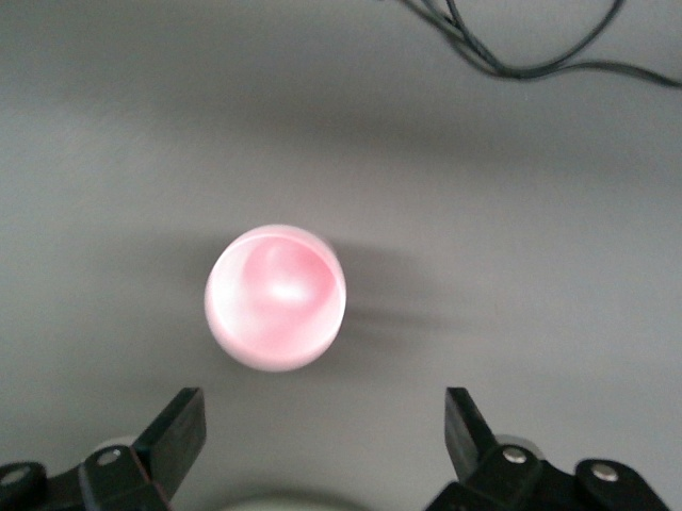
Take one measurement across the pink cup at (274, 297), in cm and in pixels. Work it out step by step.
True size ≈ 7.6 cm
Edges: (208, 281), (343, 314)
Size in the image = sqrt((343 - 208)^2 + (314 - 281)^2) = 139 px
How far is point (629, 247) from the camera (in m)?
0.298
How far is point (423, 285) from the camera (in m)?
0.309
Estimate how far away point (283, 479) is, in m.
0.337
